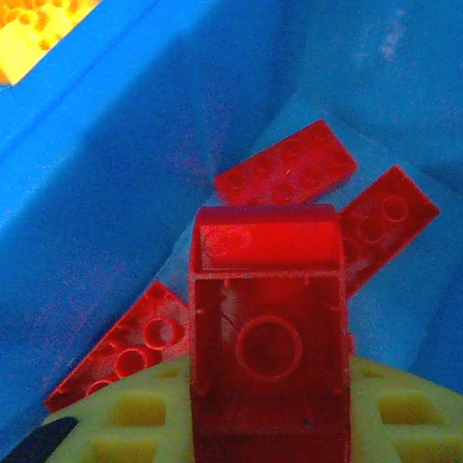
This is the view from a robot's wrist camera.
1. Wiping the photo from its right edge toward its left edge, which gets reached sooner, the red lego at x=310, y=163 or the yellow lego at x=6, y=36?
The red lego
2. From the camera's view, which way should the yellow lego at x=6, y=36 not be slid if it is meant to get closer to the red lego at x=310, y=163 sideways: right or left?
Left
